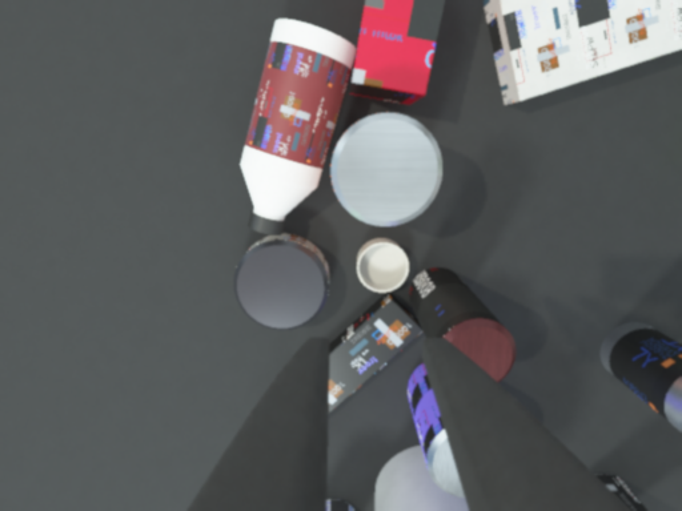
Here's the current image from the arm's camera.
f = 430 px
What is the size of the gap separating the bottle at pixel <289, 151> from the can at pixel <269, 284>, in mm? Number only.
5

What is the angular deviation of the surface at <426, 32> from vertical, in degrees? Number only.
90

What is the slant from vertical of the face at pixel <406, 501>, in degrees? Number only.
3

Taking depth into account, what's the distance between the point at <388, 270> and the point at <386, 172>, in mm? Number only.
146

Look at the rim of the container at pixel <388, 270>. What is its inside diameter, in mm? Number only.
43

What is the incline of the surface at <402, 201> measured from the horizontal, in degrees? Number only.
0

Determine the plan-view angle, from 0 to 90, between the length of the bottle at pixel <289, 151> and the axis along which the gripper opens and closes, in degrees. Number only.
74

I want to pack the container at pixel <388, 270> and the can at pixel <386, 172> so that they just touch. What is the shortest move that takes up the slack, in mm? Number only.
31

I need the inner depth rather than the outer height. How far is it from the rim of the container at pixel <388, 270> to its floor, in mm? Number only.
18

